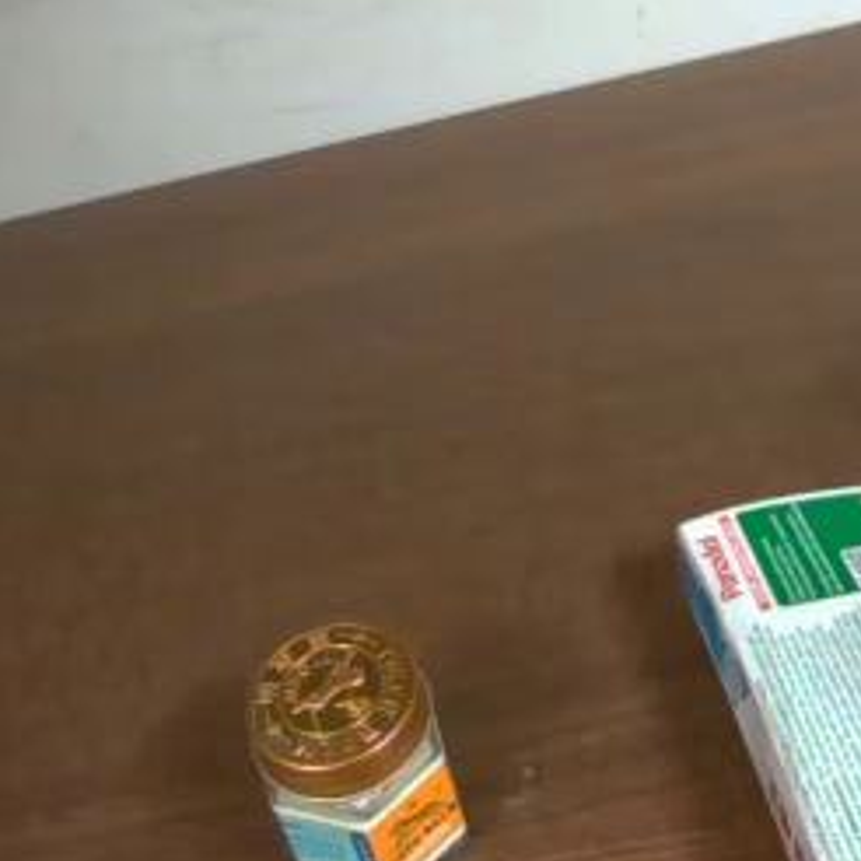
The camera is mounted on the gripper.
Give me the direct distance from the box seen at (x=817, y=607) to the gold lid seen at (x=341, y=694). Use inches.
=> around 4 inches
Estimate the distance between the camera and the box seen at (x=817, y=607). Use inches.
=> around 10 inches
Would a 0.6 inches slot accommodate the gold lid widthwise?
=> no
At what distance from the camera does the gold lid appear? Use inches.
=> around 9 inches
